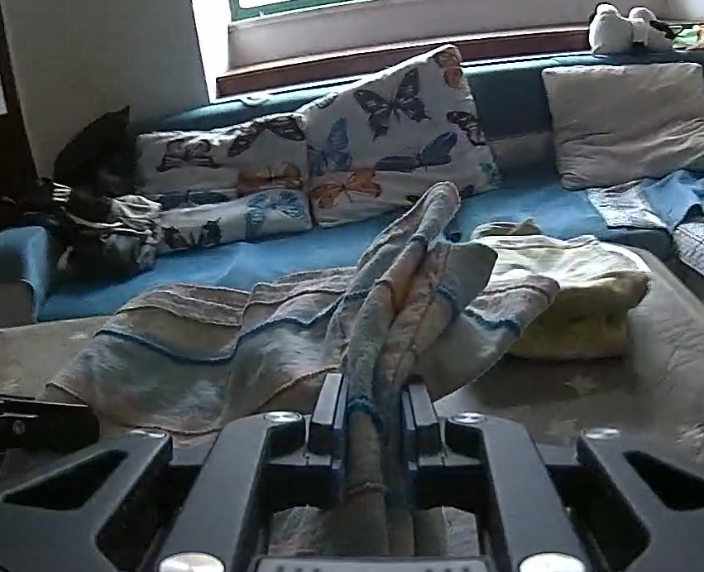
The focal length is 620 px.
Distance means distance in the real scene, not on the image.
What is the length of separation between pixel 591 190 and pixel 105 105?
1.735 m

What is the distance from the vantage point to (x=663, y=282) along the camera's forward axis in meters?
0.539

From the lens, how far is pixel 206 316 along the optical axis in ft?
0.918

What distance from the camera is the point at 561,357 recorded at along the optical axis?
463mm

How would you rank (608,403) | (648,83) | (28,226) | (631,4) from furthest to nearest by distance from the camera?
1. (631,4)
2. (648,83)
3. (28,226)
4. (608,403)

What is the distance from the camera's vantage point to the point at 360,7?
2534mm

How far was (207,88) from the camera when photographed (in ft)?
6.960

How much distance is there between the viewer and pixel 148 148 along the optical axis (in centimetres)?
199.4

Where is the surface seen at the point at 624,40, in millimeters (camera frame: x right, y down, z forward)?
(994, -879, 1953)

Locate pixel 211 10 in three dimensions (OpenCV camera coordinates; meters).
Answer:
(-0.585, -1.117, 2.293)

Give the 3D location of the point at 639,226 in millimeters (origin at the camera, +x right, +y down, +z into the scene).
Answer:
(739, -145, 1455)

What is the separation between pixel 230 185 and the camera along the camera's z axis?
1.949 meters

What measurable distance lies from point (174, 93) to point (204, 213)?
1.877ft

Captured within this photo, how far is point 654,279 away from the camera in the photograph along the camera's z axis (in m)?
0.550

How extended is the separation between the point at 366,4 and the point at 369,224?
4.192 ft

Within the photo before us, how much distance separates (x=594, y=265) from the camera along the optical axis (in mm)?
518

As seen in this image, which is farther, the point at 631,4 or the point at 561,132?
the point at 631,4

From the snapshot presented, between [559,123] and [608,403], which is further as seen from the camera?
[559,123]

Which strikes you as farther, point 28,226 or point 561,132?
point 561,132

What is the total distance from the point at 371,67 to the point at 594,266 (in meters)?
2.022

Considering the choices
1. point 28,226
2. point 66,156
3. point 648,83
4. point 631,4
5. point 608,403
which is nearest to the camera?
point 608,403

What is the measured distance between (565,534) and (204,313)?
9.31 inches

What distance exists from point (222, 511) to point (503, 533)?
0.110 feet
